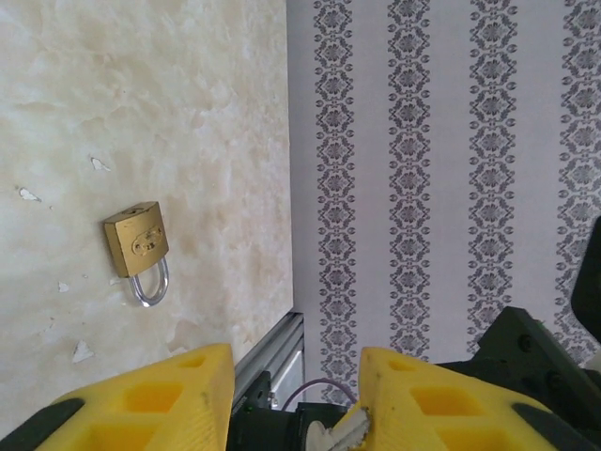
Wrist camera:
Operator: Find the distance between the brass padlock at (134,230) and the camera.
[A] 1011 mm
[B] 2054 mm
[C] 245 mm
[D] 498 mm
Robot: C
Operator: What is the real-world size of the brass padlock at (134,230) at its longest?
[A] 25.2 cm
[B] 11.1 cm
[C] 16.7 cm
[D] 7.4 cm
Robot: D
